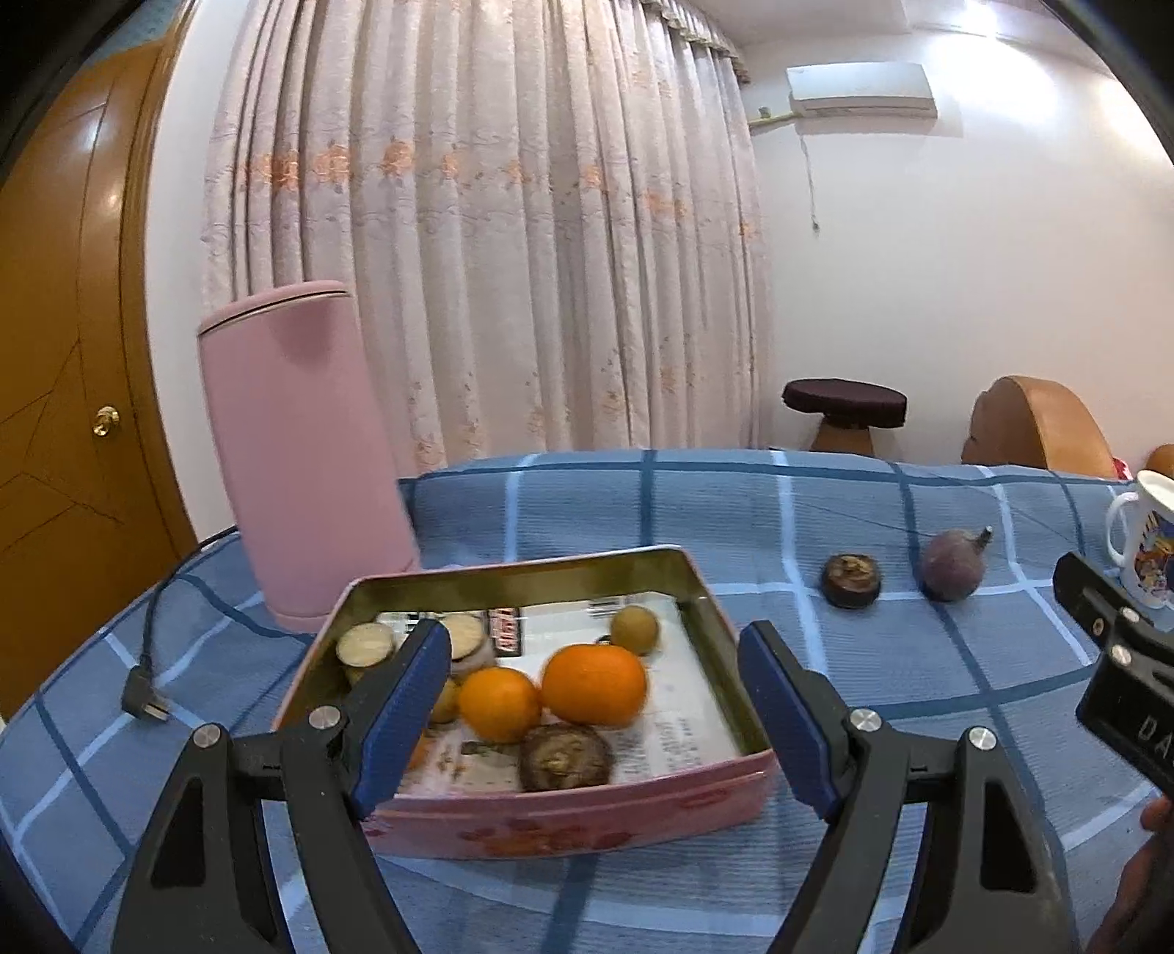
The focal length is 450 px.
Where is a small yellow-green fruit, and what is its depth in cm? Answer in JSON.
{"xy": [633, 627], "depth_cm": 23.2}
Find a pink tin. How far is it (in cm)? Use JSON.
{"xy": [715, 796], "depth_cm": 12.5}
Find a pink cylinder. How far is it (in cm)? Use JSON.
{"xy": [303, 448], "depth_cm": 23.4}
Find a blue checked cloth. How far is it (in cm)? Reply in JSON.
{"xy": [230, 643], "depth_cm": 24.2}
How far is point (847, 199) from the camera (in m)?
1.696
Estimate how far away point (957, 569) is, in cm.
22.0
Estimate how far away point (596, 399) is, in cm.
136.5
